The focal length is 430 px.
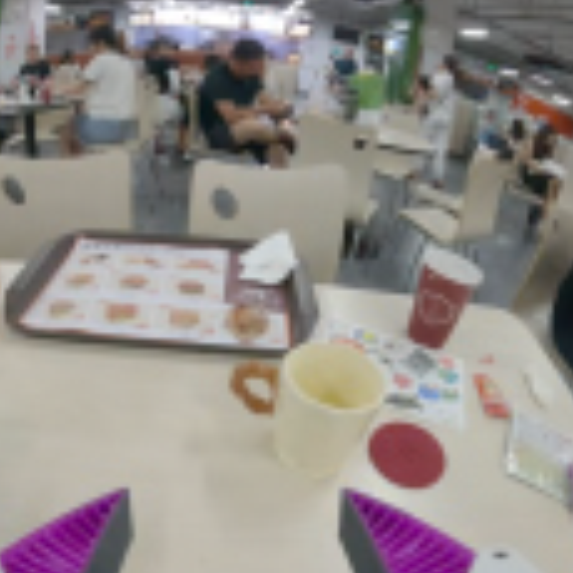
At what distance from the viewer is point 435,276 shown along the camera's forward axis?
0.550m

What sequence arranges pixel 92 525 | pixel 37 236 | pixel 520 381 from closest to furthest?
pixel 92 525, pixel 520 381, pixel 37 236

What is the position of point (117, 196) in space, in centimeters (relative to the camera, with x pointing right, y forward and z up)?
(-35.1, 86.0, 19.7)

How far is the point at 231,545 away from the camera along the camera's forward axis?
0.310 metres

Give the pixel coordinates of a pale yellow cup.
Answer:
(326, 401)

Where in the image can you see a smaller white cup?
[256, 386]

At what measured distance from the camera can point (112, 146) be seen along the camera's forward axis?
246.9 centimetres

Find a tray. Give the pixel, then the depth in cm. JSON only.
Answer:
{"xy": [142, 291], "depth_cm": 59.8}

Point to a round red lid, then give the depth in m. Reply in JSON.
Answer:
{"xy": [411, 450], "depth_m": 0.433}

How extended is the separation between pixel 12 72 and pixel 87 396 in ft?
23.927

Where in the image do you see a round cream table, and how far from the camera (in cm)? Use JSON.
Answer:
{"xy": [181, 530], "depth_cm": 31.3}

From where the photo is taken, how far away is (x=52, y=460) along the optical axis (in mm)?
341

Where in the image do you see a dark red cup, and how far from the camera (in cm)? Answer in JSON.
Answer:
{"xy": [440, 301], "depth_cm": 56.3}

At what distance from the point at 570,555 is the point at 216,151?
8.928 ft

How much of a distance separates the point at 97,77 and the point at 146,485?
2.579m

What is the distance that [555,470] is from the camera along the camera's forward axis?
42.6 centimetres

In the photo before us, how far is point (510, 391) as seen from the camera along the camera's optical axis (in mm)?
553

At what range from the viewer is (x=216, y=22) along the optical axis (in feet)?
22.137

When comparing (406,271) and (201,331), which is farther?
(406,271)

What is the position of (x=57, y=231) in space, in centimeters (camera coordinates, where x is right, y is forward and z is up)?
(-49.3, 85.1, 13.1)

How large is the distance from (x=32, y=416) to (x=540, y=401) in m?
0.654

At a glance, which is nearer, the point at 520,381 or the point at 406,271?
the point at 520,381

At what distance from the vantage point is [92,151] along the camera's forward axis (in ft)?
8.121
